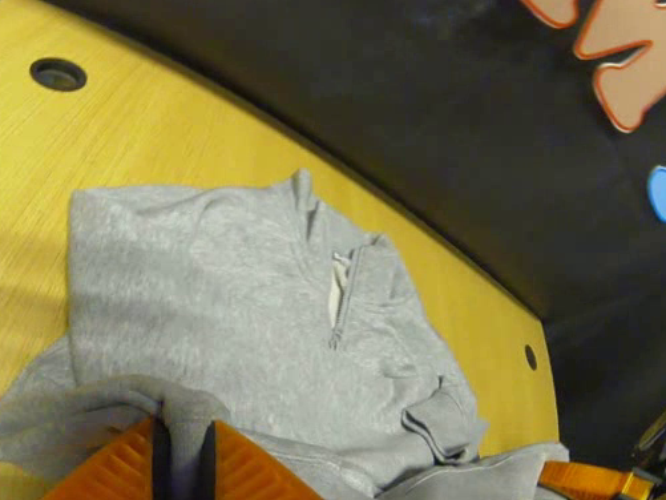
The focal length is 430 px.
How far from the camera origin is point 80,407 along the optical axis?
0.148 m

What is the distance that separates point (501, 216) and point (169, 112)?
0.422 meters

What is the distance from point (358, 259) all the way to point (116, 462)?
324 mm

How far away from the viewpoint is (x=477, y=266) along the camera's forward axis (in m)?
0.658

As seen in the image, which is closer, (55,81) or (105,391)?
(105,391)

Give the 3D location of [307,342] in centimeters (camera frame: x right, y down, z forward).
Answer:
(-1.6, 7.7, 30.7)

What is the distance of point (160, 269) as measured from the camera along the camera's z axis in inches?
9.63

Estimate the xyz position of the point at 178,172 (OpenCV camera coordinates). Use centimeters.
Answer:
(-12.4, -7.4, 32.7)

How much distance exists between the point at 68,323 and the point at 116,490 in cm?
15.2

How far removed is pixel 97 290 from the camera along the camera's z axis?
0.209m

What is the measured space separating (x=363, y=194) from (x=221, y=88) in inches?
8.50

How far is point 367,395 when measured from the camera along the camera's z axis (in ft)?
1.048

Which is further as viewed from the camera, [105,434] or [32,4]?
[32,4]

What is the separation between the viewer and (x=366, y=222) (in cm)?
48.0

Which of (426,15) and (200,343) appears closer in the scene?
(200,343)

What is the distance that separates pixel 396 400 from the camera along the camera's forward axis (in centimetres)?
33.8

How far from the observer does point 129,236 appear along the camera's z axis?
0.240 metres

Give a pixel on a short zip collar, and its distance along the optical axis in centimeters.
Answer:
(246, 307), 28.2 centimeters
